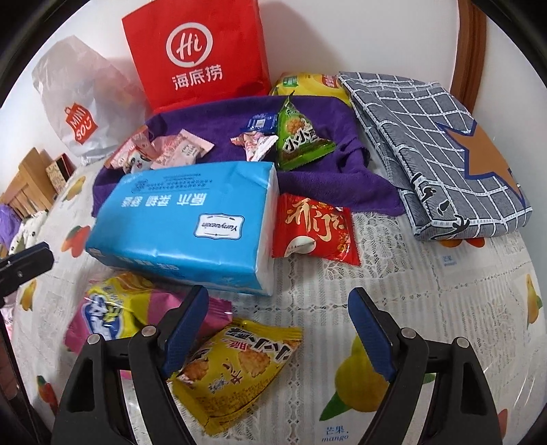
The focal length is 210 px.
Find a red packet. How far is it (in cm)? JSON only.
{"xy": [314, 227], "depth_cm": 14.5}
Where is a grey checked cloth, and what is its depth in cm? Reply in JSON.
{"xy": [403, 115], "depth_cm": 25.0}
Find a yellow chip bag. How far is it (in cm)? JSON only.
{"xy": [234, 367], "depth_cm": 8.6}
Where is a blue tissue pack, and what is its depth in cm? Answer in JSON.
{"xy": [202, 223], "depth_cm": 11.6}
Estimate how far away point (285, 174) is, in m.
0.166
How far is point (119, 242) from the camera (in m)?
0.116
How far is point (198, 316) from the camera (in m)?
0.092
